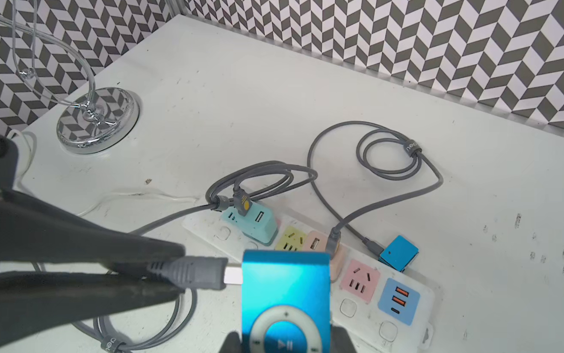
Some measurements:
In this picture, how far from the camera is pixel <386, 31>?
47.9cm
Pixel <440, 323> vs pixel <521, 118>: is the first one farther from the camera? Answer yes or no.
no
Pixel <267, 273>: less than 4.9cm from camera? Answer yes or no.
no
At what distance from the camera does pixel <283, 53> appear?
59.6cm
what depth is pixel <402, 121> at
49.1cm
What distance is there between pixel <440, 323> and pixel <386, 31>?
40.1cm
